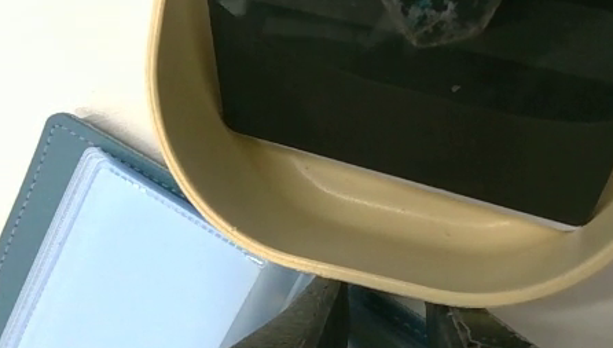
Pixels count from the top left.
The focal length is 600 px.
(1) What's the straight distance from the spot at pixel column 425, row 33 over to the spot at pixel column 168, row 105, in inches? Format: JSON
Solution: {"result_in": 2.2}
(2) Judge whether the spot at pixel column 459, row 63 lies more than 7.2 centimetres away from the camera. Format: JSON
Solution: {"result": true}
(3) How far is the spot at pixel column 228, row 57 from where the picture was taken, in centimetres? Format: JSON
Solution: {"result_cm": 13.0}
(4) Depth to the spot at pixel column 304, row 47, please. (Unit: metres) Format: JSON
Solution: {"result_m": 0.122}
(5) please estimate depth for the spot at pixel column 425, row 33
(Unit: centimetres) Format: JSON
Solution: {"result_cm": 9.6}
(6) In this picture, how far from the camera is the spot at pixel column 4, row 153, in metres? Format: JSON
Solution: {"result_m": 0.189}
